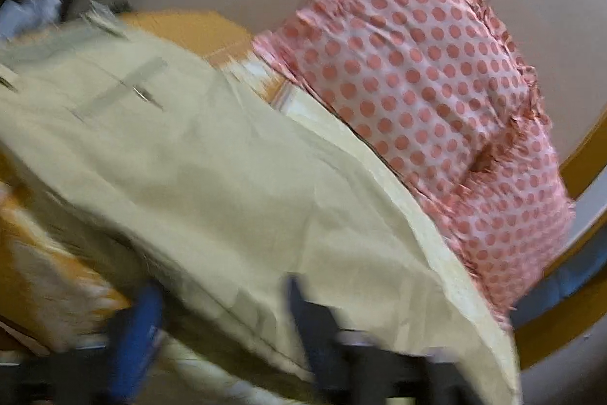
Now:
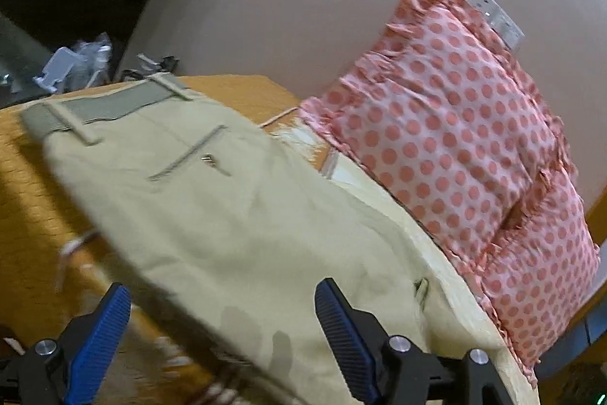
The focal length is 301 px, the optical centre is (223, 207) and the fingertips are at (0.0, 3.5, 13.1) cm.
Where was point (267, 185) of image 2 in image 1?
[205, 116]
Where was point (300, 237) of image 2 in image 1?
[234, 166]
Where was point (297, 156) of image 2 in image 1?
[245, 89]
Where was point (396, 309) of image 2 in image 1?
[351, 245]
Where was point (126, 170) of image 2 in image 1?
[47, 107]
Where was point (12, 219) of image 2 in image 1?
out of view
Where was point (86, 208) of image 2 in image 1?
[7, 148]
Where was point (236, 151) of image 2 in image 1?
[172, 83]
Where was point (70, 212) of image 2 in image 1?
out of view
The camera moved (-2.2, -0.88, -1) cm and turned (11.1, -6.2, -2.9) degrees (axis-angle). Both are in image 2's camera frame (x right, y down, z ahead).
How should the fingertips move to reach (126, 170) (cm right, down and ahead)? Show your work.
In image 1: (47, 107)
Lens distortion: too large to triangulate
Depth: about 16.9 cm
Right of the camera: about -5.7 cm
Down from the camera: about -2.2 cm
From the fingertips = (right, down, depth) - fingertips = (-5.7, -2.2, 16.9) - (0.0, 3.5, 13.1) = (-5.7, -5.7, 3.8) cm
Would the fingertips close on that exact spot? no
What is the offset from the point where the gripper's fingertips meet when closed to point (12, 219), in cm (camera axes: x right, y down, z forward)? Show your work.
In image 1: out of view, so can't triangulate
Depth: about 14.4 cm
Right of the camera: about -12.3 cm
Down from the camera: about 0.7 cm
From the fingertips = (right, down, depth) - fingertips = (-12.3, 0.7, 14.4) - (0.0, 3.5, 13.1) = (-12.3, -2.8, 1.3) cm
Would the fingertips close on that exact spot? no
